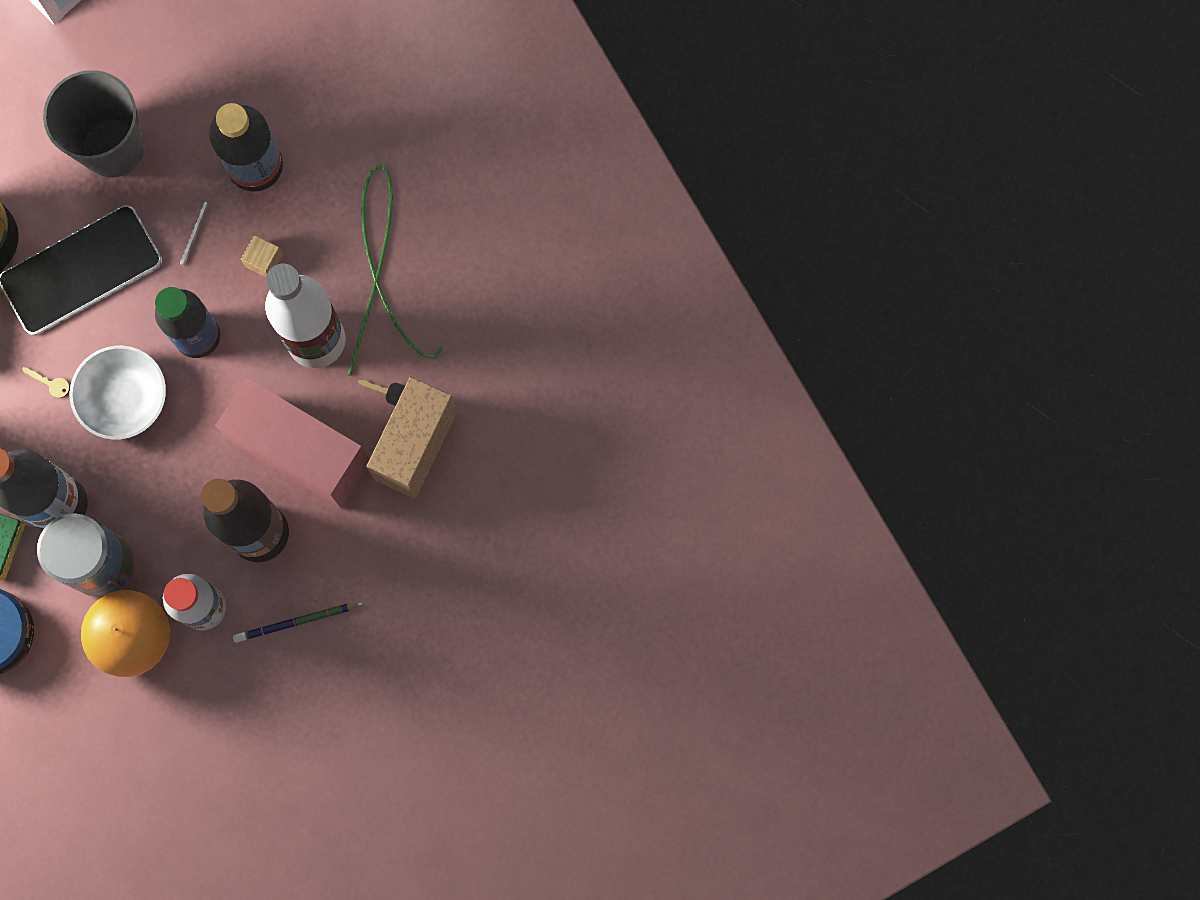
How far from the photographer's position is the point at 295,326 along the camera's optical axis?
1.963m

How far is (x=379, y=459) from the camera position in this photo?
2.012 metres

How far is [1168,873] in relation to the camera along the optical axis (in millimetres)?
2721

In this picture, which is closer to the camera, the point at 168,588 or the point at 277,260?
the point at 168,588

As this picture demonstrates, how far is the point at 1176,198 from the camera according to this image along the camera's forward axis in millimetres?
2887

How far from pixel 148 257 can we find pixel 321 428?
11.05 inches

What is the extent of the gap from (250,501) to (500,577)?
283 millimetres

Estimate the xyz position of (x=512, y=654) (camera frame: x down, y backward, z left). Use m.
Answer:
(0.201, -2.061, 0.086)

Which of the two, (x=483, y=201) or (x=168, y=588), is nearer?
(x=168, y=588)

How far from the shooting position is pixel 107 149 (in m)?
2.150

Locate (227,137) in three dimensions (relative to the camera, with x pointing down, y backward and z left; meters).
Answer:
(-0.303, -2.028, 0.361)

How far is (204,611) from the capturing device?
6.509ft

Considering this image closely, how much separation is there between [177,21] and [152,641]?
0.655 metres

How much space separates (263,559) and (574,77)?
59.1 centimetres

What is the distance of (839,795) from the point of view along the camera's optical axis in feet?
6.683

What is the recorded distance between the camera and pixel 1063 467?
9.244ft

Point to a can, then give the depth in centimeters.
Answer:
(85, 555), 195.5 centimeters
